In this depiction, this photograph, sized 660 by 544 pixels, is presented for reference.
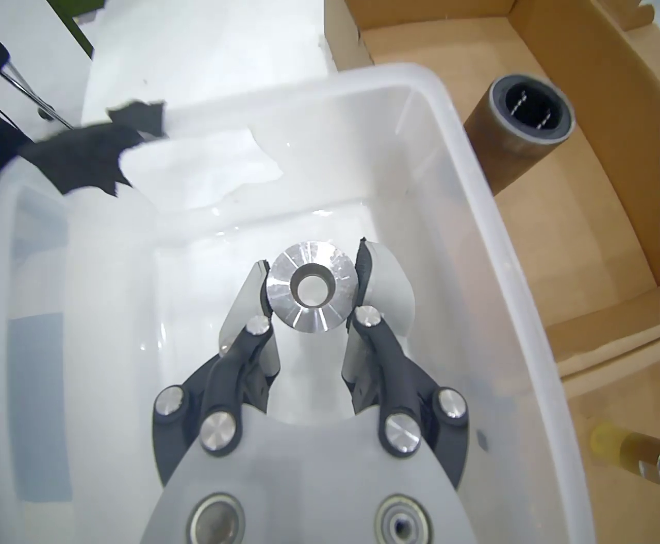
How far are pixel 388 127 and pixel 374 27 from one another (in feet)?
0.644

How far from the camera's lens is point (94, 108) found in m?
0.221

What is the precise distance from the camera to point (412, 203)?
12.8 cm

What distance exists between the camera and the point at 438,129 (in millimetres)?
96

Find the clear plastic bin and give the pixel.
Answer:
[464,170]

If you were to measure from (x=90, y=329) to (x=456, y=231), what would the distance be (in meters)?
0.244

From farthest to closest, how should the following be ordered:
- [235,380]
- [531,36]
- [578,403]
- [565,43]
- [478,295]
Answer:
[531,36] > [565,43] > [578,403] > [478,295] > [235,380]

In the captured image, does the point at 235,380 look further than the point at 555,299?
No

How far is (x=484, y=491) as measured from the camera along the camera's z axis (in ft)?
0.357

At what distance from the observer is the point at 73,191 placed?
11.5 centimetres

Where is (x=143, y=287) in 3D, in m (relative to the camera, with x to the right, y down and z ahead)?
(-0.132, 0.018, 0.177)

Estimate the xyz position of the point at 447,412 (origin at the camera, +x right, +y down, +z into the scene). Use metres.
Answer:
(0.034, 0.041, 0.066)

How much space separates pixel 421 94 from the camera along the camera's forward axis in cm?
9.9

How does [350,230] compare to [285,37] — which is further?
[285,37]

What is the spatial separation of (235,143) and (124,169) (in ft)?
0.178

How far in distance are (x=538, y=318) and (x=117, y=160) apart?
0.583ft

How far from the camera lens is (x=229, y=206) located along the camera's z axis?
0.537 ft

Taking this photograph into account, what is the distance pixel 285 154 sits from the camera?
0.127m
